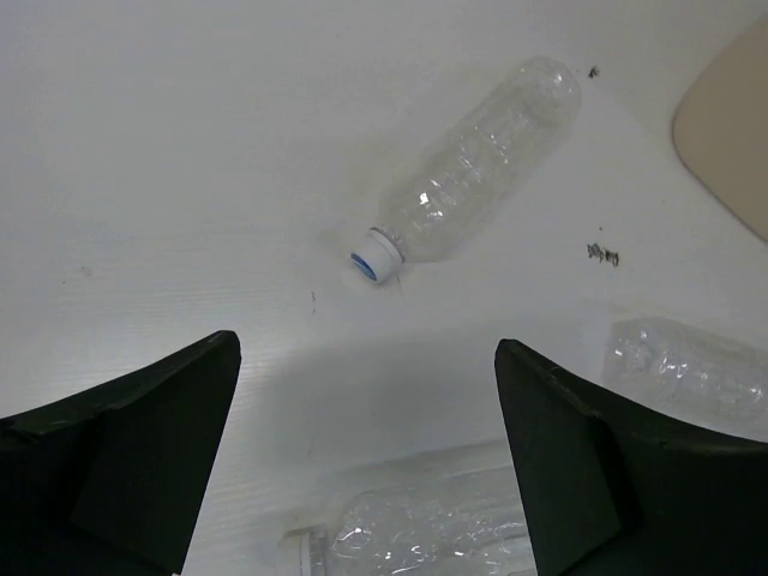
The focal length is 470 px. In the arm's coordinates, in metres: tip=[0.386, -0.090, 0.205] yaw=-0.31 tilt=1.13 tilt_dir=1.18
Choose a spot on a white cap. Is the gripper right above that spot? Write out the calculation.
White cap: at (377, 258)
Going straight down, the gripper lands at: (327, 378)
Offset right in the picture ~ 0.028 m
Offset up in the picture ~ 0.079 m
Picture right, in the arm's axes = (cos(yaw), sin(yaw)) = (cos(-0.31), sin(-0.31)) = (0.952, -0.305)
Picture up, in the arm's axes = (-sin(yaw), cos(yaw)) = (0.305, 0.952)
Move = offset right * picture right + offset up * picture up = 0.028 * (0.952, -0.305) + 0.079 * (0.305, 0.952) = (0.051, 0.067) m
New position = tip + move = (0.386, -0.090) + (0.051, 0.067) = (0.437, -0.023) m
Length of the move = sqrt(0.051**2 + 0.067**2) = 0.084 m
Lined up (within 0.02 m)? 0.084 >= 0.02, so no
